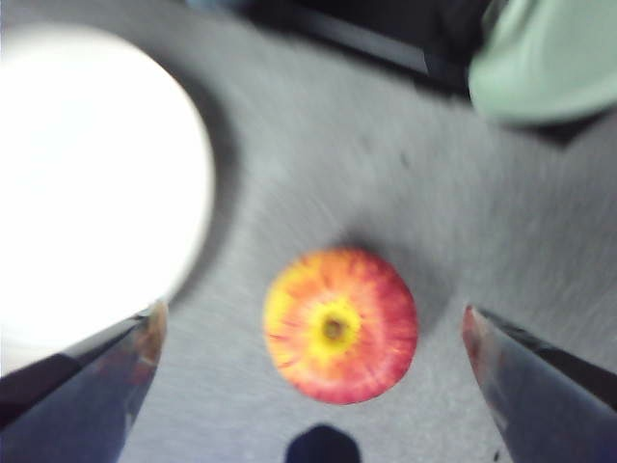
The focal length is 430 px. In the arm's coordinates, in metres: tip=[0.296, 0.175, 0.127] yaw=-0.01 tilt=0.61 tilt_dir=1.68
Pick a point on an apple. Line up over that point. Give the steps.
Apple: at (341, 320)
Going straight down, the gripper lands at: (325, 320)
Gap right in the picture ≈ 0.007 m
Gap up in the picture ≈ 0.000 m
Picture right, in the arm's axes = (cos(yaw), sin(yaw)) = (cos(-0.01), sin(-0.01)) = (1.000, -0.010)
Picture up, in the arm's axes = (-sin(yaw), cos(yaw)) = (0.010, 1.000)
Move = gap right * picture right + gap up * picture up = 0.007 * (1.000, -0.010) + 0.000 * (0.010, 1.000) = (0.007, 0.000) m
New position = tip + move = (0.296, 0.175) + (0.007, 0.000) = (0.303, 0.175) m
Distance to move = sqrt(0.007^2 + 0.000^2) = 0.007 m
Already lined up (within 0.02 m)? 0.007 < 0.02, so yes
